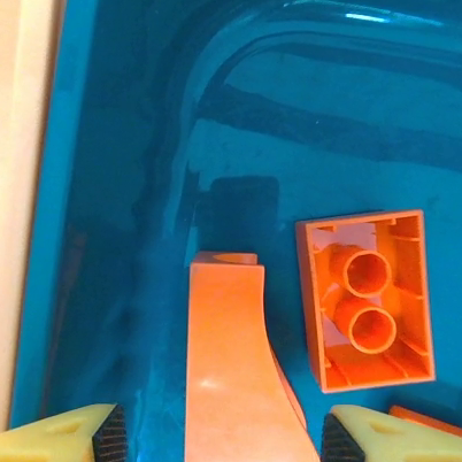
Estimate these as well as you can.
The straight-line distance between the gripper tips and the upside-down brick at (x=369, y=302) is 63 millimetres.
